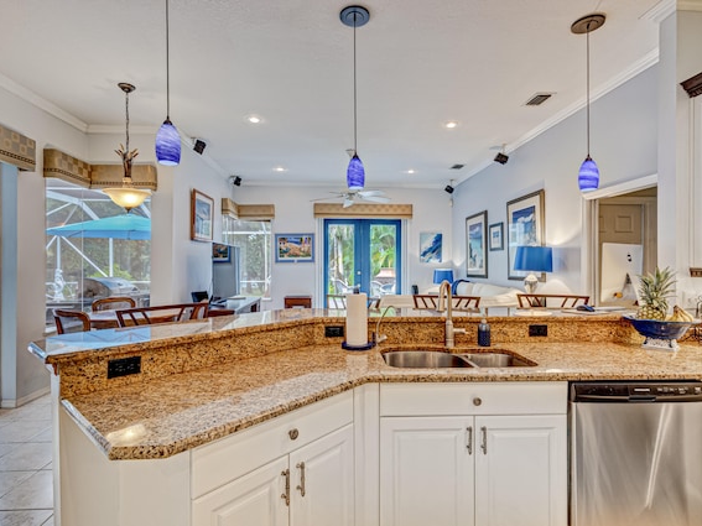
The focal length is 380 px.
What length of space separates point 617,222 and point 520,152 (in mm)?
1468

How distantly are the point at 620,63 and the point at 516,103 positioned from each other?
0.88 m

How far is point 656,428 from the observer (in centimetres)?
162

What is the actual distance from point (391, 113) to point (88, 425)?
3.63 meters

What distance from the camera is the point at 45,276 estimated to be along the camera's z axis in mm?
3732

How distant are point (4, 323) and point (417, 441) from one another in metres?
3.78

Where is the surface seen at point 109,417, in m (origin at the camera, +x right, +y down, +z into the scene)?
(-0.75, 0.48, 1.18)

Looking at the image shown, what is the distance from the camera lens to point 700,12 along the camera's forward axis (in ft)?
7.57

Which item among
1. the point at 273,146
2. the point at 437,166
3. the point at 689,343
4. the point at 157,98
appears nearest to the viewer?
the point at 689,343

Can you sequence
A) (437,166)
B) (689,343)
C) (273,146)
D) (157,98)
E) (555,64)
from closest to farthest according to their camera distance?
(689,343) → (555,64) → (157,98) → (273,146) → (437,166)

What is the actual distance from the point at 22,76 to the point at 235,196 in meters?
4.04

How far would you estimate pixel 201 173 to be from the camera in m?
5.27

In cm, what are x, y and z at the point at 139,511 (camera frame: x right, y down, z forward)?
(-58, 68, 104)

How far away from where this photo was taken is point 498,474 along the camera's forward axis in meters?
1.64

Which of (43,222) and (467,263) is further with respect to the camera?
(467,263)

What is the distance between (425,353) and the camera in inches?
84.0

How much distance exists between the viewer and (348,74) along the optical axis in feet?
10.1

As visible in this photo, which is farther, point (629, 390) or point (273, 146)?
point (273, 146)

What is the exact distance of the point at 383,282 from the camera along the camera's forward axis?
24.4ft

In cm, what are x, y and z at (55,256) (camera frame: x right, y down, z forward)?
(-314, -7, 401)

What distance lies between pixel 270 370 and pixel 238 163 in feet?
15.9

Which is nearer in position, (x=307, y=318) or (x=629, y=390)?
(x=629, y=390)

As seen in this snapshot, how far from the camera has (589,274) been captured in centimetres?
362
